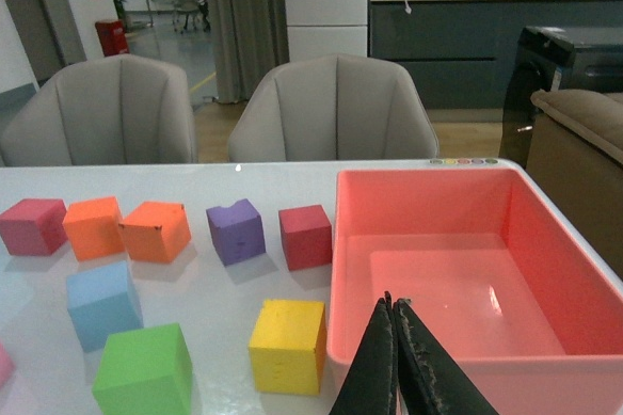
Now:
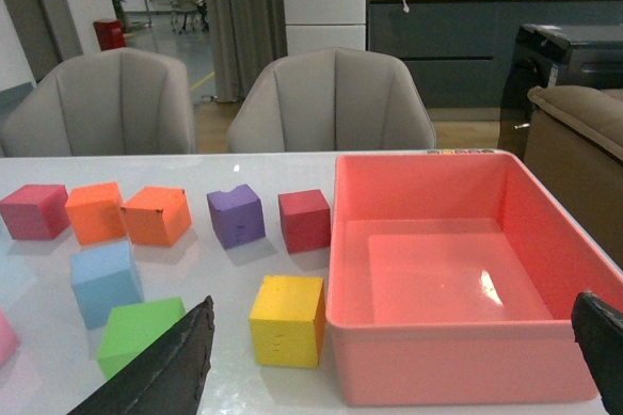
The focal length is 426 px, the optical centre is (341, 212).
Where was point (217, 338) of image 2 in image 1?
[216, 363]
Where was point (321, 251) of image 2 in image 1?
[323, 268]
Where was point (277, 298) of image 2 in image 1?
[278, 324]
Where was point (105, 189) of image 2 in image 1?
[103, 204]
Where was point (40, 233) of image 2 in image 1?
[37, 248]
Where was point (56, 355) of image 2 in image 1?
[52, 381]
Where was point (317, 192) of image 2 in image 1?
[318, 208]
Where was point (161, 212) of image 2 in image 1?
[160, 229]
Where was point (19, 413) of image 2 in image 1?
out of view
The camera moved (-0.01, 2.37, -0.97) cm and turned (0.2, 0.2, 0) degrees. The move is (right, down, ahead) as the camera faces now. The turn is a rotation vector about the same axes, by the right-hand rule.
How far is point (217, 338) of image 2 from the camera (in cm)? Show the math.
Same point in image 1: (216, 363)
Lens distortion: small
With the camera's turn undone = (216, 363) rotated by (-0.2, -0.2, 0) degrees = (214, 365)
Parallax in y = 365 - 338 = 27 px
Pixels from centre = 365 - 212 = 153 px
Depth = (focal length · move down - pixels from centre · move ahead) / parallax = (426 · 2.37 - 153 · (-0.97)) / 27 = (1009.62 - (-148.41)) / 27 = 1158.03 / 27 = 42.9 cm
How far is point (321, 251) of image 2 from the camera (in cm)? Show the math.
Same point in image 1: (323, 268)
Lens distortion: small
With the camera's turn undone = (323, 268) rotated by (-0.2, -0.2, 0) degrees = (322, 270)
Parallax in y = 270 - 251 = 19 px
Pixels from centre = 270 - 212 = 58 px
Depth = (focal length · move down - pixels from centre · move ahead) / parallax = (426 · 2.37 - 58 · (-0.97)) / 19 = (1009.62 - (-56.26)) / 19 = 1065.88 / 19 = 56.1 cm
